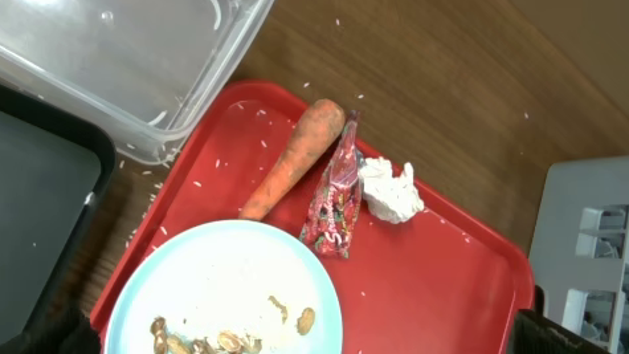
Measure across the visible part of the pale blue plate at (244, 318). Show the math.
Physical size ≈ 18.2 cm
Endpoints: (112, 317), (341, 319)
Apparent size = √((341 − 112)² + (319 − 317)²) = 229 px
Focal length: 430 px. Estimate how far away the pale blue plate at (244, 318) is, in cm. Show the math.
Distance from the camera = focal length × physical size / apparent size = 430 × 18.2 / 229 = 34.2 cm
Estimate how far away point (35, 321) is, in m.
0.286
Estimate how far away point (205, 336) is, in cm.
32.9
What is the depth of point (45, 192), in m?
0.303
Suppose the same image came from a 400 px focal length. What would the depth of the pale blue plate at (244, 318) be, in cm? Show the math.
Distance from the camera = focal length × physical size / apparent size = 400 × 18.2 / 229 = 31.8 cm
